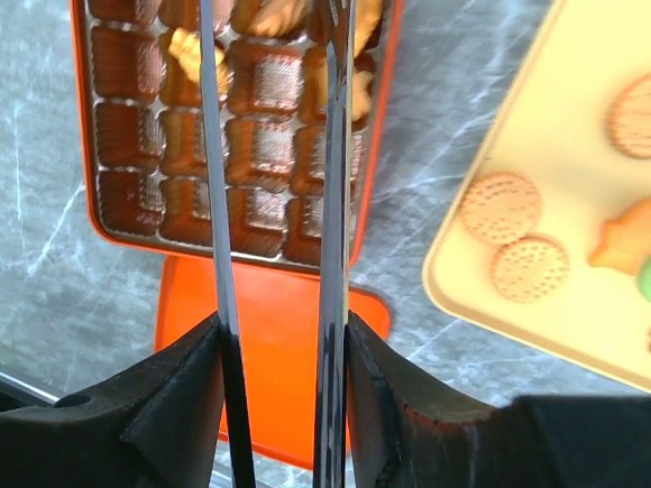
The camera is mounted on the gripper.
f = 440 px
Q1. To approach the orange cookie at (502, 202), should a gripper at the image's centre head left or right in the picture?
A1. right

Q2. Were the photo reflected across its horizontal midline, where would the yellow tray at (547, 137) end up, left or right?
A2. right

Q3. If the gripper was sweeping leftward in the camera view to line up with the orange cookie at (502, 202) and stopped now, which describes its error, overshot or stopped short?
A3. overshot

